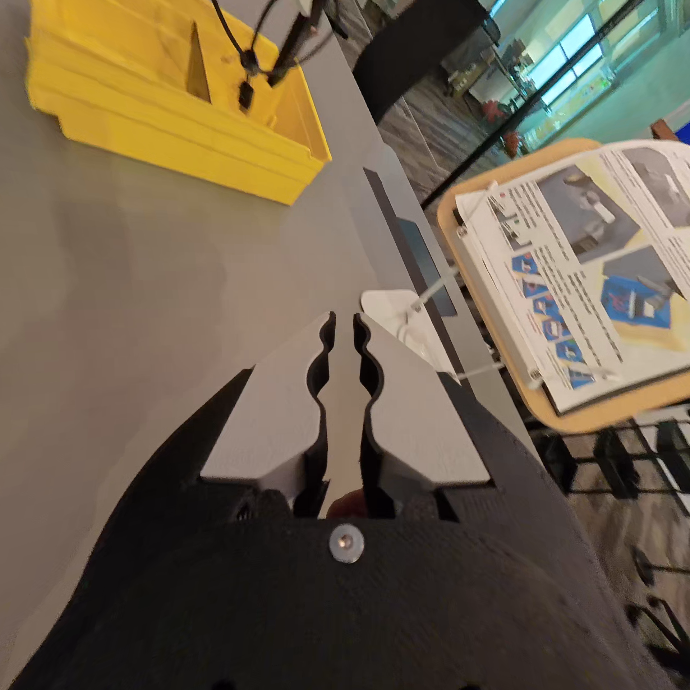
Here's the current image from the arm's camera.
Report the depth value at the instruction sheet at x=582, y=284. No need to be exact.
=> 14 inches.
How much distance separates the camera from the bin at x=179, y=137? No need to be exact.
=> 13 inches.
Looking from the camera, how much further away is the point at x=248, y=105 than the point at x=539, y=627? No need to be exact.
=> 15 inches.
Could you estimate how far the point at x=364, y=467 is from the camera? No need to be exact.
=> 13 inches.
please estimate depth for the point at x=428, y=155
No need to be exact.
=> 123 inches.
